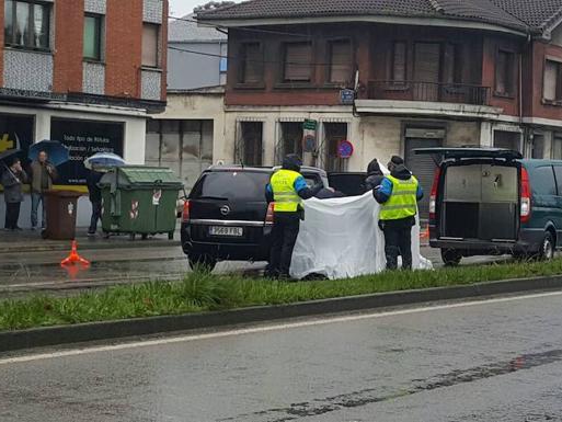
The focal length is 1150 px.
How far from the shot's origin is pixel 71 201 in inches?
939

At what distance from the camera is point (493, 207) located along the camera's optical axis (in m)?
19.0

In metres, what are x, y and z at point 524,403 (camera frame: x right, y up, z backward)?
(1.70, -1.35, -8.01)

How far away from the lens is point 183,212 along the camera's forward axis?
55.4 feet

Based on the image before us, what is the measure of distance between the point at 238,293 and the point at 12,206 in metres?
15.3

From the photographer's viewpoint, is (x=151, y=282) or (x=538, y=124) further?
(x=538, y=124)

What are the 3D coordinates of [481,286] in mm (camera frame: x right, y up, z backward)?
(2582, -973, -14776)

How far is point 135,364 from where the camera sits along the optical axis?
30.0 feet

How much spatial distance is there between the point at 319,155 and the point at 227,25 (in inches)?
254

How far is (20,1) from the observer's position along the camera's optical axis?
27.6 meters

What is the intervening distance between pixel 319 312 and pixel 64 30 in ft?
59.8

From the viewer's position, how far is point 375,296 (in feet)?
42.9

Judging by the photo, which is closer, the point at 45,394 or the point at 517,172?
the point at 45,394

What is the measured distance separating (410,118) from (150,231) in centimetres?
1927

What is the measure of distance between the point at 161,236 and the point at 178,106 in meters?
19.4

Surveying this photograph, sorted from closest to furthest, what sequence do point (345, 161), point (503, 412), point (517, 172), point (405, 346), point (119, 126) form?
point (503, 412), point (405, 346), point (517, 172), point (119, 126), point (345, 161)

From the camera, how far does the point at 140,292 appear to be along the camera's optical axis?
37.4ft

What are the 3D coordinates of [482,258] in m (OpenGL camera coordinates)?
(3.87, -0.90, -22.04)

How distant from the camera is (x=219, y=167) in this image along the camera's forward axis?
55.9 ft

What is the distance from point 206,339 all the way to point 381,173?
7.01 metres

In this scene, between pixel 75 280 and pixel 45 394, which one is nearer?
pixel 45 394

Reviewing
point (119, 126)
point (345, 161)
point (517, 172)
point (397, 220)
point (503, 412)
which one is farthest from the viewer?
point (345, 161)

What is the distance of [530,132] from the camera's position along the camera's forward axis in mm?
46263
